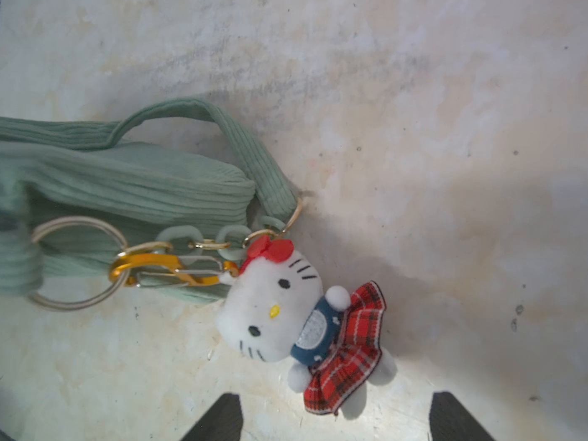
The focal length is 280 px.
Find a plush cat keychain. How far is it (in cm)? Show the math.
Position in the image: (279, 319)
Endpoints: (243, 264), (384, 384)
Apparent span = √((384 - 243)² + (384 - 264)²) = 185 px
True span ≈ 8.2 cm
Distance = focal length · true span / apparent span = 280 · 8.2 / 185 = 12.4 cm
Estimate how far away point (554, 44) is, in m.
0.129
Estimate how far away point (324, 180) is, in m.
0.174
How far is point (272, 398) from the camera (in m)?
0.177
